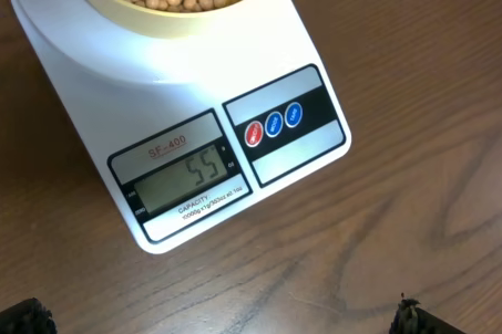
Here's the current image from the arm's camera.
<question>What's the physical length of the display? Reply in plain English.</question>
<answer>That's around 5.1 centimetres.</answer>
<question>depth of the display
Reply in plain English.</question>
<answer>20.6 centimetres from the camera.</answer>
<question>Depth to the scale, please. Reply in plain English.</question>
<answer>Around 20.8 centimetres.</answer>
